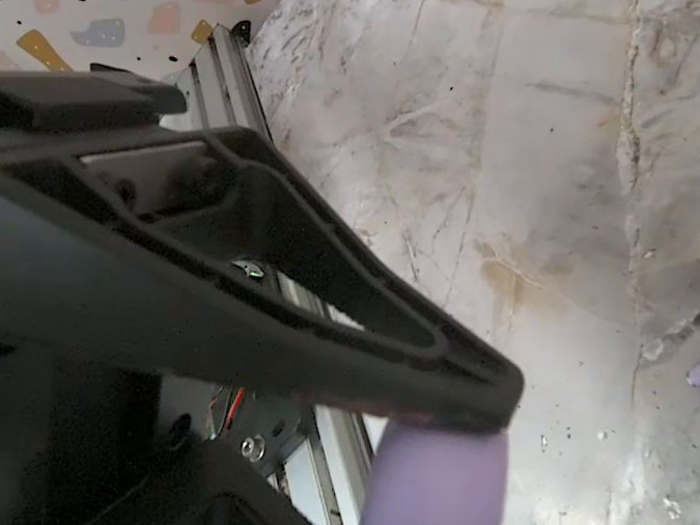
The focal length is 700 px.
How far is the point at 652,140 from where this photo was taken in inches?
10.82

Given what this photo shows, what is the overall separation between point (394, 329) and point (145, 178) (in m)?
0.047

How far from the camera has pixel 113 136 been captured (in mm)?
123

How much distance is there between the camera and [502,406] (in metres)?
0.101

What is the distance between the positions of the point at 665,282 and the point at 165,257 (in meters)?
0.209

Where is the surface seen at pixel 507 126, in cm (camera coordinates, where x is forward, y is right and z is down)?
(34.1, 8.1, -6.4)

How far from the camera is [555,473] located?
0.866 ft

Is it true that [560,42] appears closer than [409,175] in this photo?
Yes

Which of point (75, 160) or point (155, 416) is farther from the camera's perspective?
point (155, 416)

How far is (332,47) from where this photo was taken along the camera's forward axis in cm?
49.5

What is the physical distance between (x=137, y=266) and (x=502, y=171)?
262 mm

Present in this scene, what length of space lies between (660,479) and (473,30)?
0.818ft

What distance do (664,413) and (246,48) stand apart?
469mm

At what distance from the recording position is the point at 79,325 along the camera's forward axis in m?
0.100

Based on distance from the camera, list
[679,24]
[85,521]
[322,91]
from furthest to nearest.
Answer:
[322,91] > [679,24] > [85,521]

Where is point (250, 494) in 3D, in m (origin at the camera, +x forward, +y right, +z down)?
(0.161, -0.021, 0.048)

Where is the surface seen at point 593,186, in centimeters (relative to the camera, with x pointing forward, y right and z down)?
(29.1, 10.7, -3.1)

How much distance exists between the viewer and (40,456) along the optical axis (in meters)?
0.130

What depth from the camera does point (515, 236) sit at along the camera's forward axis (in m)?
0.315

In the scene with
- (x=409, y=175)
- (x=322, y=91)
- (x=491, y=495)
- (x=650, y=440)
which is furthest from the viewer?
(x=322, y=91)

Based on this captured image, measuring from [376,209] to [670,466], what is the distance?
214 mm

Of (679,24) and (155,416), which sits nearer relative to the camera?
(155,416)

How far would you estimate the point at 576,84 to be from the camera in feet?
1.036
